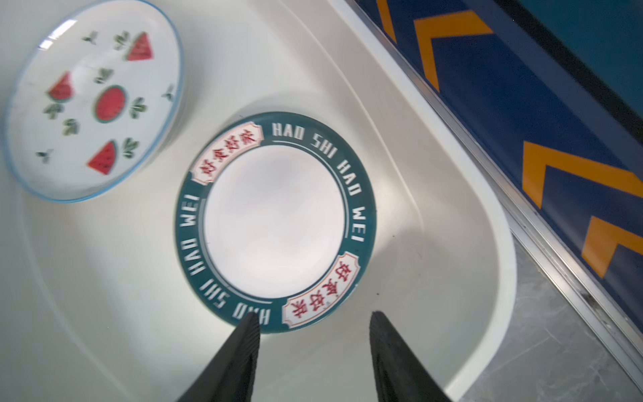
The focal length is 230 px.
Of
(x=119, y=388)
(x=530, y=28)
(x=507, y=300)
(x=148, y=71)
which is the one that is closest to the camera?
(x=507, y=300)

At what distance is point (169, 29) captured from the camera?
0.22m

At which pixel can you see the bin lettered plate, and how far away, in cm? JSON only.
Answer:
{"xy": [275, 223], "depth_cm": 22.5}

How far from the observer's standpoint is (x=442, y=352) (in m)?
0.13

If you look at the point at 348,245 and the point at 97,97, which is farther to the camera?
the point at 97,97

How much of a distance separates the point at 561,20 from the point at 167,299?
0.38 metres

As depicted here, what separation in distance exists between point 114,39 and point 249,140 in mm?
192

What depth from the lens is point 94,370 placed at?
0.617 feet

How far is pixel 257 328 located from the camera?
90 mm

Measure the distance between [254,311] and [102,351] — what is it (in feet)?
0.46

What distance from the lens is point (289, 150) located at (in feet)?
0.73

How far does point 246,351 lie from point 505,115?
0.935 ft

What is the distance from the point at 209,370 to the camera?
6.5 centimetres

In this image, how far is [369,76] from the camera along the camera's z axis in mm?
159

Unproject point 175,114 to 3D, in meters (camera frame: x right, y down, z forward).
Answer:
(-0.127, -0.069, 0.208)

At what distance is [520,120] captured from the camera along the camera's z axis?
212 mm

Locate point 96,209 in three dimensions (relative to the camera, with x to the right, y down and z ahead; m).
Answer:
(-0.238, 0.016, 0.247)
